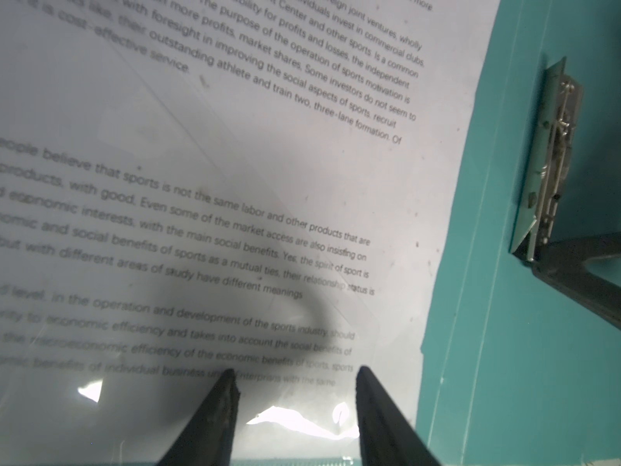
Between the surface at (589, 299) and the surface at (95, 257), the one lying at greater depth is the surface at (589, 299).
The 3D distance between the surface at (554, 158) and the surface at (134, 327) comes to twenty centimetres.
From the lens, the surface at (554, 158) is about fourteen centimetres away.
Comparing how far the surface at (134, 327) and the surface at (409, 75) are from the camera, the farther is the surface at (409, 75).
